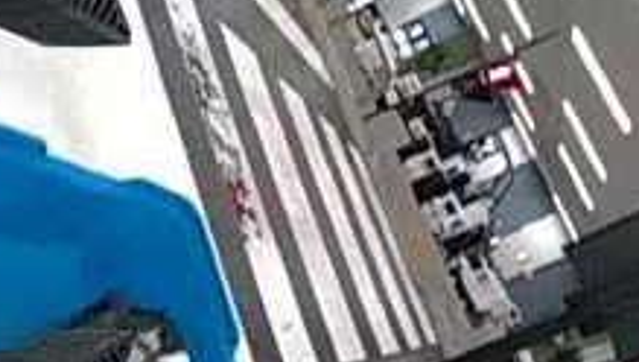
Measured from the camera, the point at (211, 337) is 46.3 cm away.
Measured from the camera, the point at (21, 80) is 50.1 cm away.
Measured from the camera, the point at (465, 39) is 716.6 cm away.
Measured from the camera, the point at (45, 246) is 43.2 cm away.
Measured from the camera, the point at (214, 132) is 306.6 cm away.
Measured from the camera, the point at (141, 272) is 48.2 cm away.
